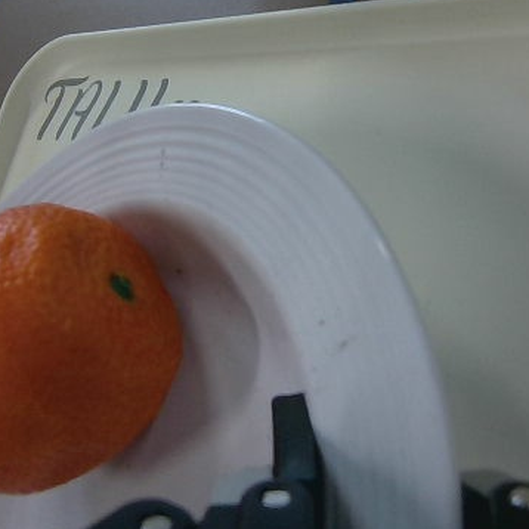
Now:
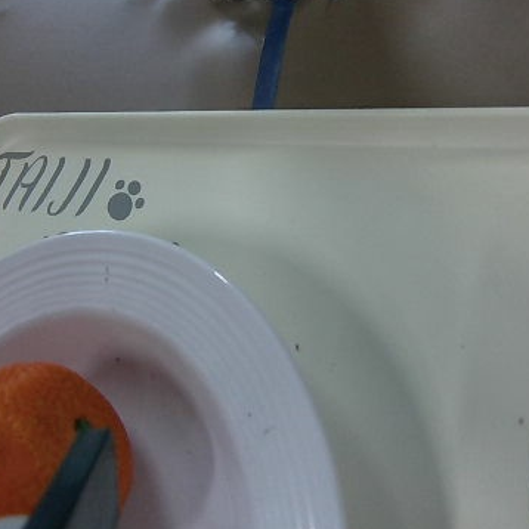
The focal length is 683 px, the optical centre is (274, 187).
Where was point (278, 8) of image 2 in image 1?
out of view
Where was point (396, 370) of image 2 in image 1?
[509, 306]
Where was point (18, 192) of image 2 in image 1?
[71, 121]
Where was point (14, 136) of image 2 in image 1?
[67, 61]
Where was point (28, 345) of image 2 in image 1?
hidden
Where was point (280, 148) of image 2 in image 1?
[361, 50]
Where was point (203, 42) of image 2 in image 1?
out of view
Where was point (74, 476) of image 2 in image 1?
on the gripper
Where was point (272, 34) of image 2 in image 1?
out of view
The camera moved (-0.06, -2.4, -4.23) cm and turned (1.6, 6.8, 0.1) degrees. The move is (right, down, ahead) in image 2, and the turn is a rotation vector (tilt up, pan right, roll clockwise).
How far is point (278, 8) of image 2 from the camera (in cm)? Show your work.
Same point in image 1: out of view, so can't triangulate
Depth by eye ≈ 30.2 cm
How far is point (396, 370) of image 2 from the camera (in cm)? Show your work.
Same point in image 1: (509, 306)
Lens distortion: small
Without the rotation = (509, 306) rotated by (-1.6, -6.8, -0.1) degrees = (423, 321)
Parallax in y = 321 - 370 = -49 px
Pixels from centre = 321 - 187 = 134 px
Depth = (focal length × move down - pixels from centre × move ahead) / parallax = (683 × (-2.4) - 134 × (-4.23)) / (-49) = (-1639.2 - (-566.82)) / (-49) = -1072.38 / (-49) = 21.9 cm
